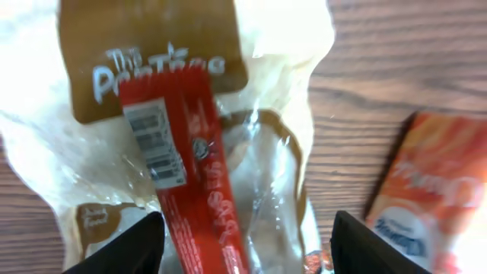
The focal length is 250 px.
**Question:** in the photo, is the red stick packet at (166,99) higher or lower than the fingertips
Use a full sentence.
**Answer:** The red stick packet at (166,99) is higher in the photo.

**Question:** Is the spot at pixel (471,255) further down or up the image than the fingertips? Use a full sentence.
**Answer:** The spot at pixel (471,255) is further down in the image.

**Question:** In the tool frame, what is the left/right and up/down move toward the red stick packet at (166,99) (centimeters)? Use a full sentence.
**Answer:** Aligning the claw with the red stick packet at (166,99) in the gripper's frame takes 2.6 cm left and 4.7 cm up.

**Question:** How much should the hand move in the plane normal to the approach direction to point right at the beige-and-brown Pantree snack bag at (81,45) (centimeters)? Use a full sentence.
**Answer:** To line the gripper up with the beige-and-brown Pantree snack bag at (81,45) in its own frame, it should move 6.8 cm left and 6.2 cm up.

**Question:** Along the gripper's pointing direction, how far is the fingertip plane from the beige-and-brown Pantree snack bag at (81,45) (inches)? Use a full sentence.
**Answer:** For the fingertips to be even with the beige-and-brown Pantree snack bag at (81,45), the arm must advance 1.5 in.

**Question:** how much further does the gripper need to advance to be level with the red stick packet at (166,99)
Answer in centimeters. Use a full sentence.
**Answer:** Projected onto the approach axis, the distance from the fingertips to the red stick packet at (166,99) comes to 1.1 cm.

